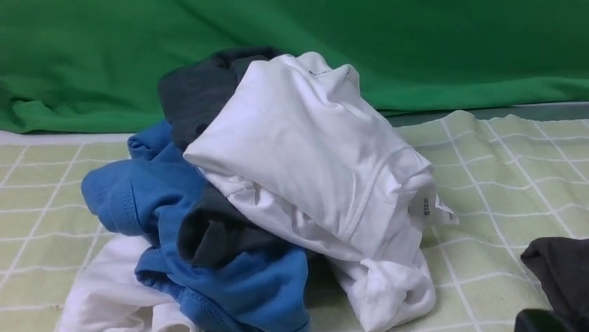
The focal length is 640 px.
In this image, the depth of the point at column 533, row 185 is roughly 50.3cm.
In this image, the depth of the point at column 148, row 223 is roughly 36.9cm.
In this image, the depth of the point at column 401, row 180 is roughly 40.2cm.
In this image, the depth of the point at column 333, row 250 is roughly 36.9cm.
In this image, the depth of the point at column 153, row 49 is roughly 67.7cm.
